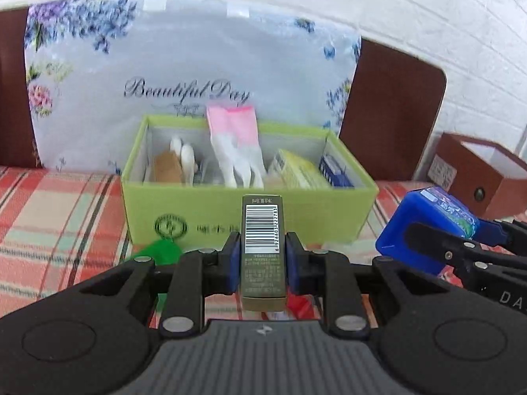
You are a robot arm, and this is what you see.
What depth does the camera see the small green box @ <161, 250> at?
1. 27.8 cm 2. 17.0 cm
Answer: 1. 27.8 cm
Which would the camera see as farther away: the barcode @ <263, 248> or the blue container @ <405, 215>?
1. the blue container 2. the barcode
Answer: 1. the blue container
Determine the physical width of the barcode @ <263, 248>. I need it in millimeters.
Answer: 16 mm
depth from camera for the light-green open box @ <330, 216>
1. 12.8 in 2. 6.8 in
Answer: 1. 12.8 in
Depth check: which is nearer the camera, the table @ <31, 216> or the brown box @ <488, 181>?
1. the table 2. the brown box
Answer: 1. the table
